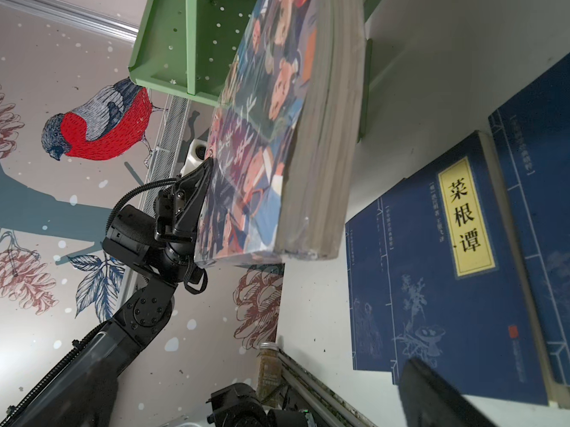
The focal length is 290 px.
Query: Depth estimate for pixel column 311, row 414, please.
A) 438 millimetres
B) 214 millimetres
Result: A) 438 millimetres
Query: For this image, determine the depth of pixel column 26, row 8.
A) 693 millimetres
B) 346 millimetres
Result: A) 693 millimetres
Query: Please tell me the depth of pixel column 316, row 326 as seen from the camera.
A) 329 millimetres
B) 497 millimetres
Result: B) 497 millimetres
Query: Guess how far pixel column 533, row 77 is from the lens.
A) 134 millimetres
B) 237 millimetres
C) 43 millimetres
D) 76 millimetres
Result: B) 237 millimetres
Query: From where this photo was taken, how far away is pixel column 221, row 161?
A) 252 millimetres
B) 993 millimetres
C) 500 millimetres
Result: A) 252 millimetres
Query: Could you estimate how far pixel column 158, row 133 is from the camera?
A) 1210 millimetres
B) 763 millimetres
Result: B) 763 millimetres
